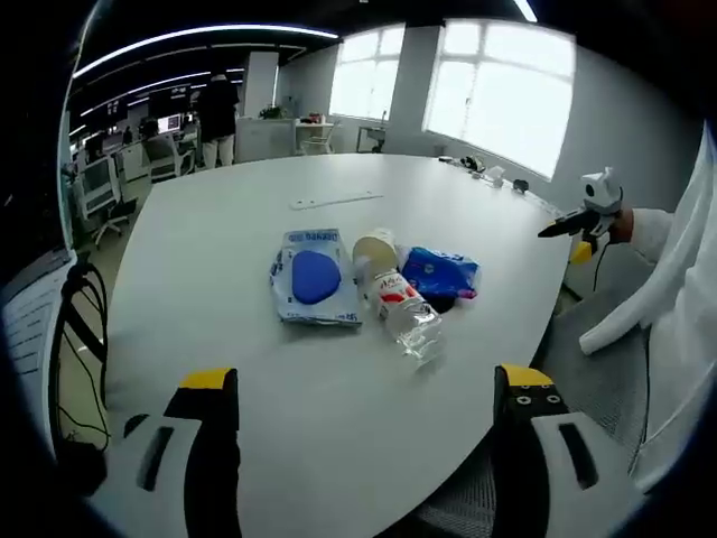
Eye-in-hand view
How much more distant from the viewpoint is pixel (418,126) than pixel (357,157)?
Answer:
About 1.55 meters
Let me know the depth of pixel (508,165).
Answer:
About 2.01 meters
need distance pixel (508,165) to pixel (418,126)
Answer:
About 1.34 meters
